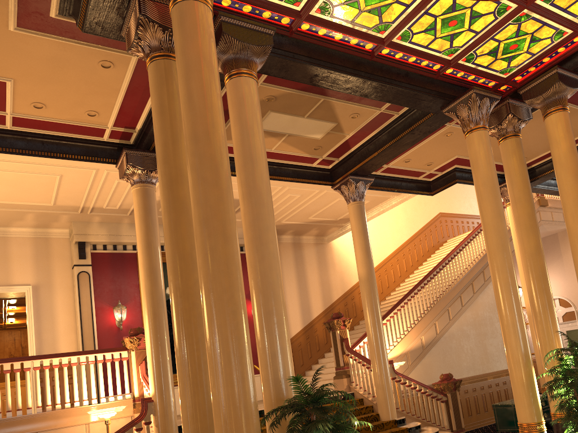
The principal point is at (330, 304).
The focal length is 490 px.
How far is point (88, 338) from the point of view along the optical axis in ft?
37.0

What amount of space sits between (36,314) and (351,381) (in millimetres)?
7292

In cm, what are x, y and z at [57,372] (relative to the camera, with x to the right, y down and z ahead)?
(-428, 110, 780)

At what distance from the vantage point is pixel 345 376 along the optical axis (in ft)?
34.8

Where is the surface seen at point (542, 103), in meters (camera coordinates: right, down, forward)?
(3.20, -3.03, 7.41)

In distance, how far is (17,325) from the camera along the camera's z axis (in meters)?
14.8

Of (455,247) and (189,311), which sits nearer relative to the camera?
(189,311)

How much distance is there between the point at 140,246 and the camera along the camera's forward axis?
7.60 metres

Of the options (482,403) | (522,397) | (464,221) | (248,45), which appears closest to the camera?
(248,45)

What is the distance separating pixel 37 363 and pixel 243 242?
6.86 m

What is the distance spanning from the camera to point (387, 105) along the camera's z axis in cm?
801

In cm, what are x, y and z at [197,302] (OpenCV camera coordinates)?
(-120, -1, 452)

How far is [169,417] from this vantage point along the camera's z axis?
287 inches

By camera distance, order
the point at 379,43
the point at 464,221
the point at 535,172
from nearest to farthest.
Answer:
the point at 379,43, the point at 535,172, the point at 464,221

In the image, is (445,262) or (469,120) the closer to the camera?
(469,120)

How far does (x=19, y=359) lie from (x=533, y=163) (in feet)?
37.0

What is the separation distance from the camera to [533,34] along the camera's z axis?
6.71m

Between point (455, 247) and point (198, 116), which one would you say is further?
point (455, 247)

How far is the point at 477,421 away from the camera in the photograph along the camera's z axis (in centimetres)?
1276

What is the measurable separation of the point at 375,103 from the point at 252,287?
448 centimetres

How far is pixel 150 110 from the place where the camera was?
7.15m

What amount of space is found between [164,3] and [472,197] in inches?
690

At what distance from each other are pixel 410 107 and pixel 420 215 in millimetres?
11157
